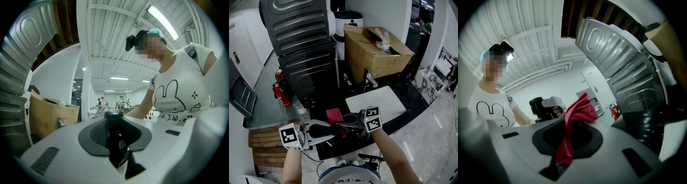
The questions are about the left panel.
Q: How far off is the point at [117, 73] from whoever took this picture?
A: 3.17 m
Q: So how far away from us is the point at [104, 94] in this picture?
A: 4.93 m
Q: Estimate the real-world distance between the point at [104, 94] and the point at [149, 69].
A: 4.08 m
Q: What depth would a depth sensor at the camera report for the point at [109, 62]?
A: 2.03 m
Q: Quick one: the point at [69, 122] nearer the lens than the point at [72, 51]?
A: yes
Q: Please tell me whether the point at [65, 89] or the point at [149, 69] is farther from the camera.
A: the point at [149, 69]
